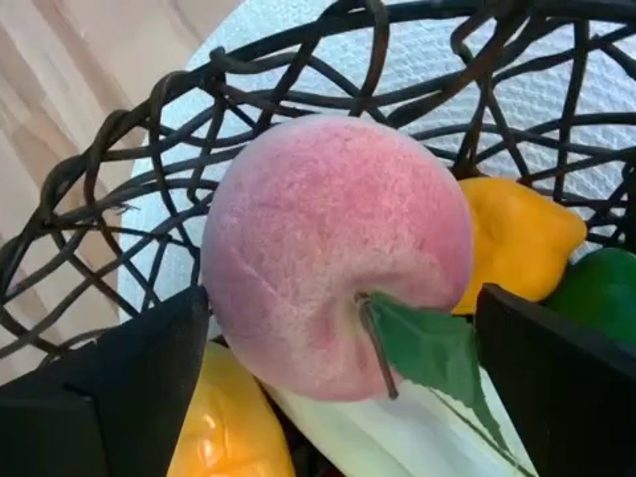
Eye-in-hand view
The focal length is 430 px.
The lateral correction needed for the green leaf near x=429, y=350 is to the right.
